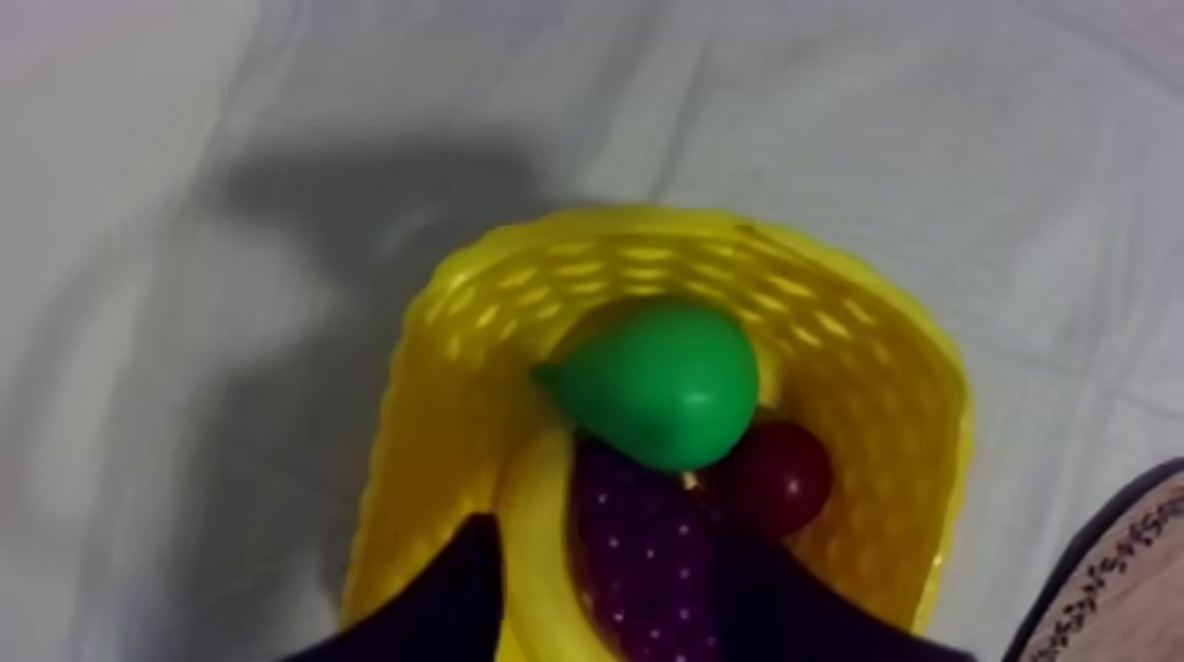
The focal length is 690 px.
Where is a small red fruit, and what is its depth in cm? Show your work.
Location: (783, 476)
Edge pixels: (736, 515), (818, 440)
Apparent size = √((818 - 736)² + (515 - 440)²) = 111 px
Actual size ≈ 4.7 cm
Distance = focal length · actual size / apparent size = 690 · 4.7 / 111 = 29.2 cm
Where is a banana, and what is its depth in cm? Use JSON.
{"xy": [534, 546], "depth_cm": 28.6}
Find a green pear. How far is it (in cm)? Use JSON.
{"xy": [666, 379], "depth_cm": 26.3}
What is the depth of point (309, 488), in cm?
32.2
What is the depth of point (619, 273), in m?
0.25
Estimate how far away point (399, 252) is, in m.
0.33
